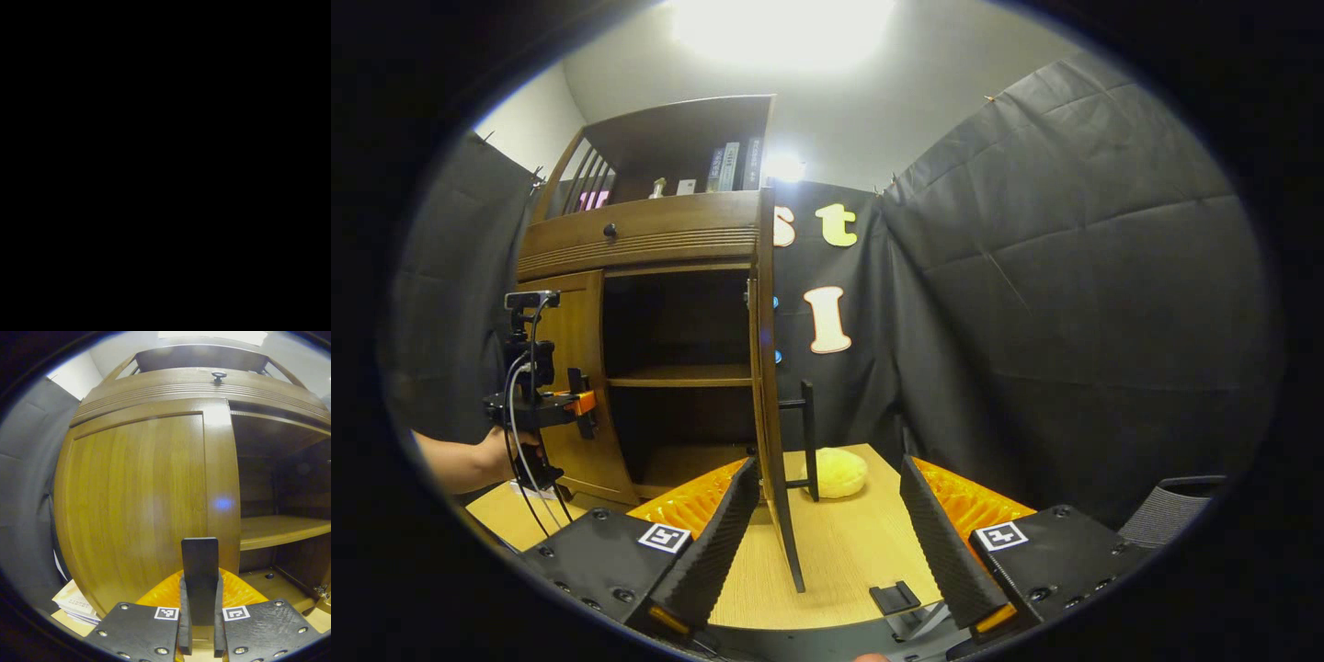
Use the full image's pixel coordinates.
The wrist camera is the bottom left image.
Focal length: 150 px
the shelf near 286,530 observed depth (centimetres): 18
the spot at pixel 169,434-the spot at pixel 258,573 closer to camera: spot at pixel 169,434
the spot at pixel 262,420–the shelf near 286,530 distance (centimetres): 23
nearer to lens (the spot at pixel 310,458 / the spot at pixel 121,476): spot at pixel 121,476
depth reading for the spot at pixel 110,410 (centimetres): 21
